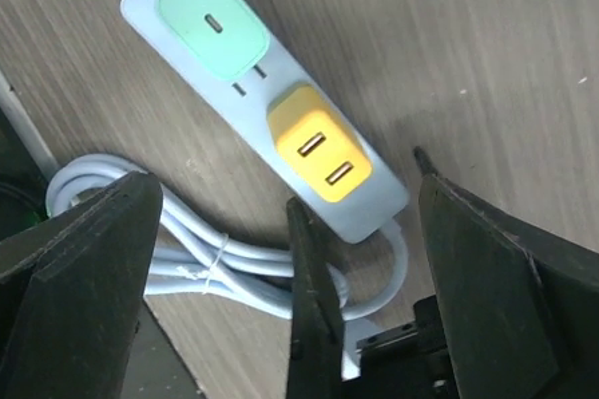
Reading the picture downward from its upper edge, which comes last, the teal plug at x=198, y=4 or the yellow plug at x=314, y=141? The yellow plug.
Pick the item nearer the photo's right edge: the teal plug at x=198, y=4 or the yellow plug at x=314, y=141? The yellow plug.
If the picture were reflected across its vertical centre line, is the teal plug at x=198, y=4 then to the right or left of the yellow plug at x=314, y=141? Right.
